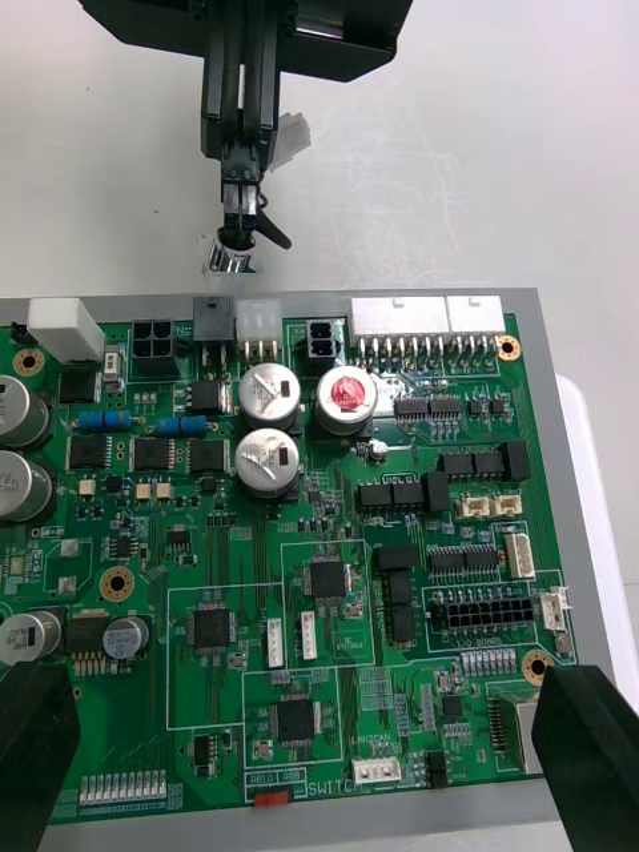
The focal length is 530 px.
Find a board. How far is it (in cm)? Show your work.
Position in the image: (393, 637)
Edge pixels: (267, 350), (300, 800)
Size in the image = sqrt((300 - 267)^2 + (800 - 350)^2) = 451 px
Real size ≈ 12.6 cm
Depth = focal length * real size / size in the image = 530 * 12.6 / 451 = 14.8 cm
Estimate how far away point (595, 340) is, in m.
0.356
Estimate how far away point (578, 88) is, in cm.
42.0
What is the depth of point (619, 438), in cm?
33.8
